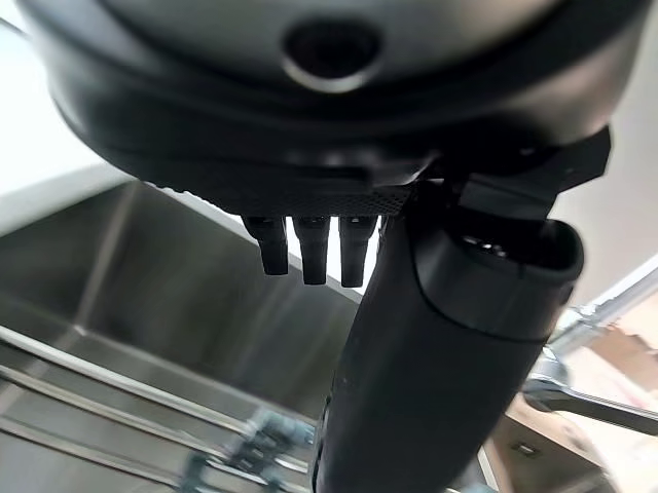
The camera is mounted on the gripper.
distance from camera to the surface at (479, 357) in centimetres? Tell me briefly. 6.8 centimeters from the camera.
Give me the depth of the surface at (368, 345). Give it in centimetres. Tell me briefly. Estimated at 8.3 centimeters.
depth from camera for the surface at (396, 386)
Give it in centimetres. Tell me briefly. Somewhere near 7.8 centimeters.
